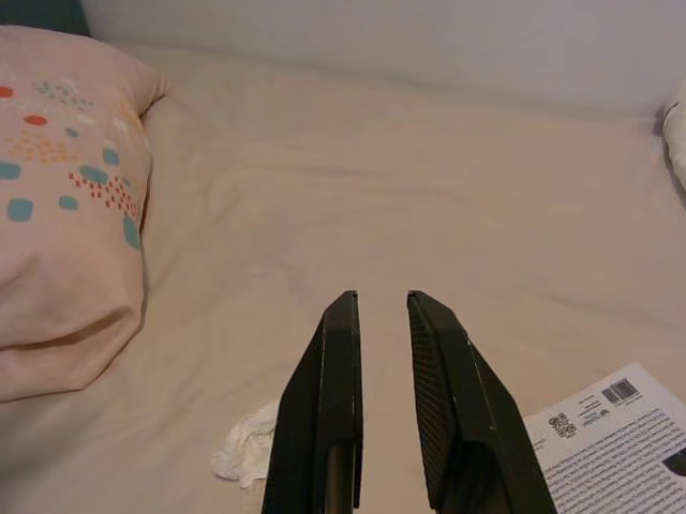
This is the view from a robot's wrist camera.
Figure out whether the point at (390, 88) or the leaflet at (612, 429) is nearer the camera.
The leaflet at (612, 429).
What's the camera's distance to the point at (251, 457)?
Approx. 29.8 cm.
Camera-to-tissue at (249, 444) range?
Approx. 30.6 cm.
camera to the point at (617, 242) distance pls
Approx. 50.3 cm.
